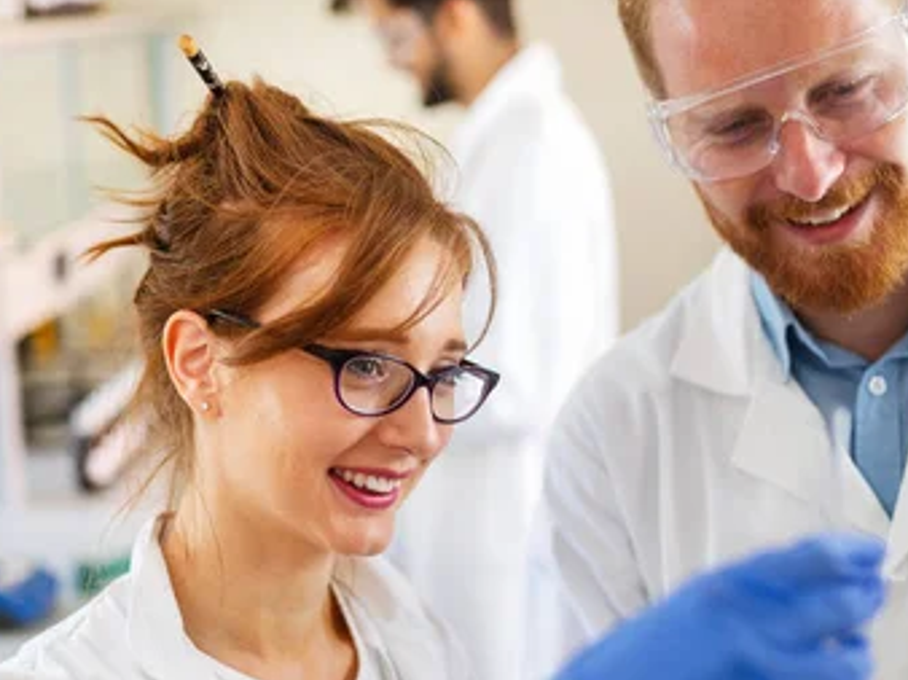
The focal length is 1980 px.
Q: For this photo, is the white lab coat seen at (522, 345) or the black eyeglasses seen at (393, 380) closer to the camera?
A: black eyeglasses
